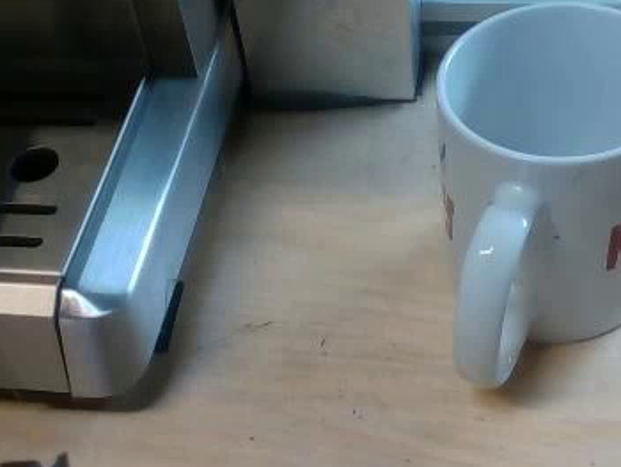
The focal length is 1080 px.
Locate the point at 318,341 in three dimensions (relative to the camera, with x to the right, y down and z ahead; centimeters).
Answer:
(0.3, 4.2, 41.5)

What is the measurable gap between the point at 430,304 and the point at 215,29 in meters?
0.153

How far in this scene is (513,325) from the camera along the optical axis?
0.352 m

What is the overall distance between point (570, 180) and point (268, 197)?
0.167 meters

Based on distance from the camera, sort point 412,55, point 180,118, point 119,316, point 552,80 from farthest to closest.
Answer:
point 412,55 → point 180,118 → point 552,80 → point 119,316

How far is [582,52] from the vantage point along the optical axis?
389 millimetres

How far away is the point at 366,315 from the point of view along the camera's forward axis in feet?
1.381

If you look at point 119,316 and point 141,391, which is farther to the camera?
point 141,391

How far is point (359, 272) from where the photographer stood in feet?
1.431

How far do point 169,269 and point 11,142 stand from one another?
0.270 ft

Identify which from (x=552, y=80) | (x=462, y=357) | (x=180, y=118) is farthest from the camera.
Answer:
(x=180, y=118)

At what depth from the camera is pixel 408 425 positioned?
38.5 cm

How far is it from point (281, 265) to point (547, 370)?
11.7cm

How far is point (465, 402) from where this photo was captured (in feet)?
1.275

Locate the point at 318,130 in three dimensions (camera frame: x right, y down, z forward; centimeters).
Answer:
(0.4, -4.7, 49.6)

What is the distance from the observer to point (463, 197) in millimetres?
369

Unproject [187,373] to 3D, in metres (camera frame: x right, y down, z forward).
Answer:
(-0.047, 0.054, 0.413)

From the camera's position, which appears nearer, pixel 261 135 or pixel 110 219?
pixel 110 219

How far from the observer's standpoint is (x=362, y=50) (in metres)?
0.481

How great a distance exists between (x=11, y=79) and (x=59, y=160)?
6.0 cm

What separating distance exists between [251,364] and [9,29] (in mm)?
172

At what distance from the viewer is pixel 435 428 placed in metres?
0.383

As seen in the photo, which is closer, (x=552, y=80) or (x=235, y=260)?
(x=552, y=80)
